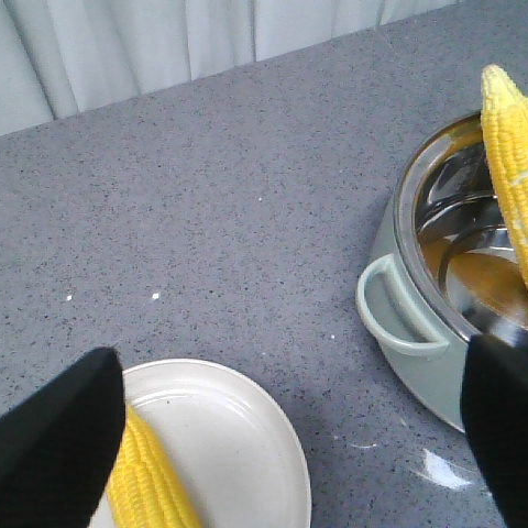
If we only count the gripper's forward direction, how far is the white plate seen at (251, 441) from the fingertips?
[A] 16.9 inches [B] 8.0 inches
B

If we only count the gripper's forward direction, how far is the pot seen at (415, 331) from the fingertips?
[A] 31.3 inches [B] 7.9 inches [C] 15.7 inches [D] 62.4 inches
B

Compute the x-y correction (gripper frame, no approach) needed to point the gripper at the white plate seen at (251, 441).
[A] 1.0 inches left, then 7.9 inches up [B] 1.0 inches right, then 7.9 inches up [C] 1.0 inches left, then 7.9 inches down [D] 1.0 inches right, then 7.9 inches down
C

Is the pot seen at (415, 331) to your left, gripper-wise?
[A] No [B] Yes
A

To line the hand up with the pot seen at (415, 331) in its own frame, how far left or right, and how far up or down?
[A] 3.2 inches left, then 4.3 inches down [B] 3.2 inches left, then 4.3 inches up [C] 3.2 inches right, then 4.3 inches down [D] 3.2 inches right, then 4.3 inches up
C

